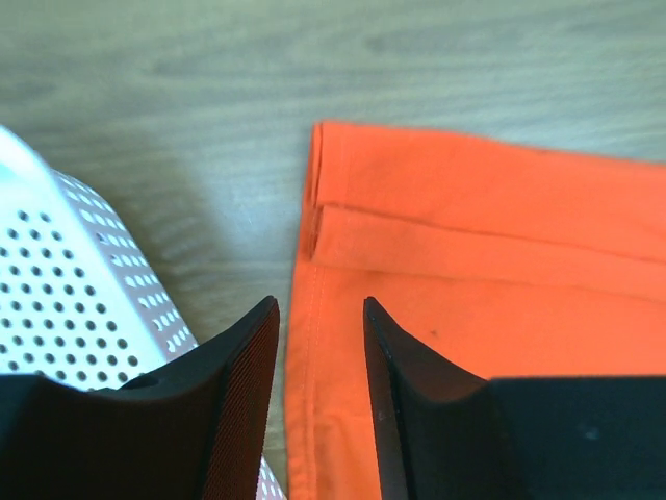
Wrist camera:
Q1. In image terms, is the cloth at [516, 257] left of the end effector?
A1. no

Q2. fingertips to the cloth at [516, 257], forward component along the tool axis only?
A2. Approx. 6.9 cm.

